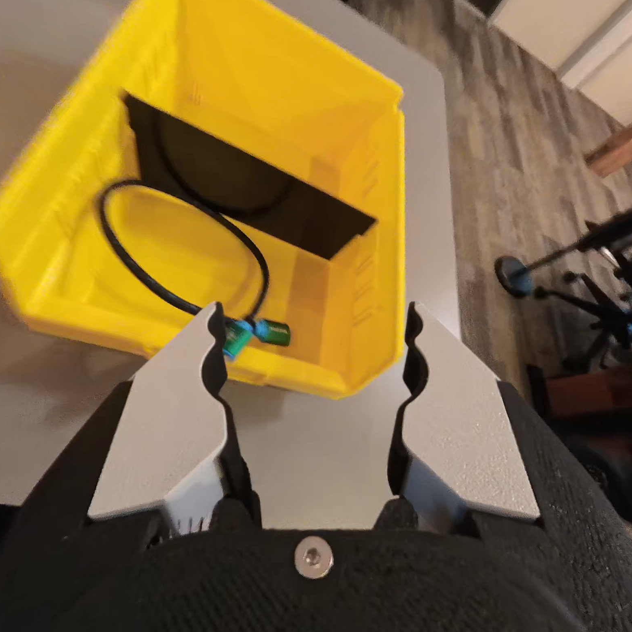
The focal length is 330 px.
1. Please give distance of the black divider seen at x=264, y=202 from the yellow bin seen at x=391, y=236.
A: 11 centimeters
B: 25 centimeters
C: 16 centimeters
A
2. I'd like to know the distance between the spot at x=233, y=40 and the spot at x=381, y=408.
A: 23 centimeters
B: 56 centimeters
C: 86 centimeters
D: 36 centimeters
D
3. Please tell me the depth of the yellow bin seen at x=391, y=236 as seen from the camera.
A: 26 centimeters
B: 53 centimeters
A
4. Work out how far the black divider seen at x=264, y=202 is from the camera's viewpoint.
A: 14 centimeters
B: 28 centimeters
B
